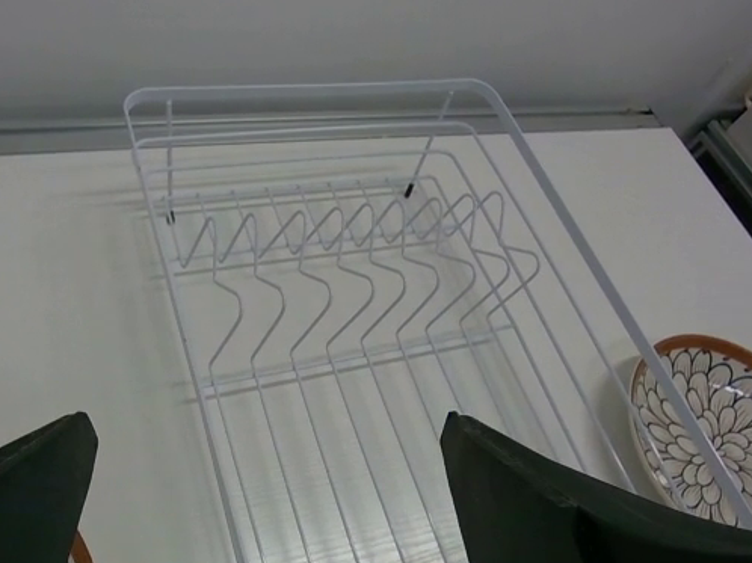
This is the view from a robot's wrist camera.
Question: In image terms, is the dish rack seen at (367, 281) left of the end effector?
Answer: no

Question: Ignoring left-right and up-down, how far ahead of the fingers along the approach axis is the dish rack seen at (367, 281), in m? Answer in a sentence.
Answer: The remaining forward travel before the fingers are even with the dish rack seen at (367, 281) is 0.299 m.

